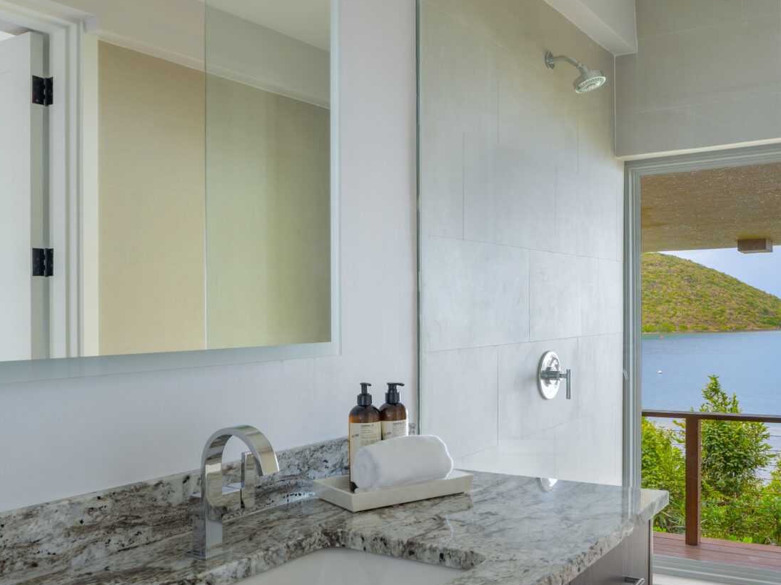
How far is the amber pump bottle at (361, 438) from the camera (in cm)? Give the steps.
Edges: (366, 382), (351, 490)
Physical size ≈ 20.3 cm
Apparent size = √((366 - 351)² + (490 - 382)²) = 109 px
Focal length ≈ 780 px
Depth = focal length · physical size / apparent size = 780 · 20.3 / 109 = 145.3 cm
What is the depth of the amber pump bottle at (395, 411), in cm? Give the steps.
Edges: (390, 381), (395, 437)
Physical size ≈ 10.7 cm
Apparent size = √((395 - 390)² + (437 - 381)²) = 56 px
Depth = focal length · physical size / apparent size = 780 · 10.7 / 56 = 149.0 cm
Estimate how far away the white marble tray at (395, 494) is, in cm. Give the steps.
Edges: (316, 496), (470, 487)
Physical size ≈ 27.3 cm
Apparent size = √((470 - 316)² + (496 - 487)²) = 154 px
Depth = focal length · physical size / apparent size = 780 · 27.3 / 154 = 138.3 cm
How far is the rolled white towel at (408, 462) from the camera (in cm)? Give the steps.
Edges: (351, 469), (449, 453)
Physical size ≈ 17.4 cm
Apparent size = √((449 - 351)² + (469 - 453)²) = 99 px
Depth = focal length · physical size / apparent size = 780 · 17.4 / 99 = 137.1 cm
